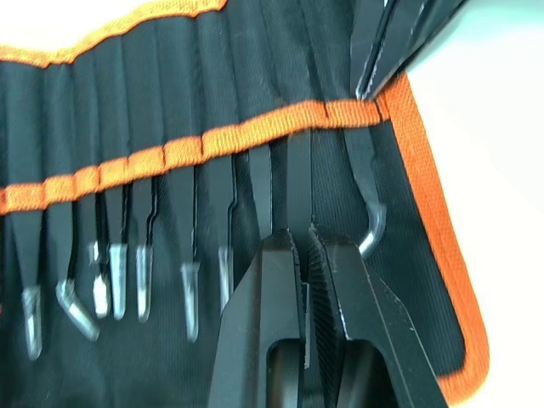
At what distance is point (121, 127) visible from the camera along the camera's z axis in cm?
12.7

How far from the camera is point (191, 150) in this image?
11.7 cm

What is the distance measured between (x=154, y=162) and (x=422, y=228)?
0.308ft

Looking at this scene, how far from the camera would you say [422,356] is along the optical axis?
0.06 meters

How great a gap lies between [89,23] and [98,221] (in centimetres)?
8.3

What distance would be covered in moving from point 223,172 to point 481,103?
0.09 metres

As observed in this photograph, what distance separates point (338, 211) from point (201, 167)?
0.05 metres

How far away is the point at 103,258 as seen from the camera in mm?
122

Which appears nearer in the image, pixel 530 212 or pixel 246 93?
pixel 530 212

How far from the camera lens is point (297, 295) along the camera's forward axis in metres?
0.07

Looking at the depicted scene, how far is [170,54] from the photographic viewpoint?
12.9cm

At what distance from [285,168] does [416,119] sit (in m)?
0.04

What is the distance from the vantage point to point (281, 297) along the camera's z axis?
2.57 inches

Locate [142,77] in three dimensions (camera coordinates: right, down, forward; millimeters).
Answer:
(-52, -49, 131)

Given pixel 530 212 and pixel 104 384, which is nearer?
pixel 530 212

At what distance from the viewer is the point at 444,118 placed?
103 mm

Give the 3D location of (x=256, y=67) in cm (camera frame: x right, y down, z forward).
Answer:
(-0.6, -4.9, 12.0)

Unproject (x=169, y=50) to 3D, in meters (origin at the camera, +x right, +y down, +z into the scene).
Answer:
(-0.040, -0.059, 0.129)

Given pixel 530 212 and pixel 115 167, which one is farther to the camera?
pixel 115 167

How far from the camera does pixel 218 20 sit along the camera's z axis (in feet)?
0.42

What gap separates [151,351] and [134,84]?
10.1 cm
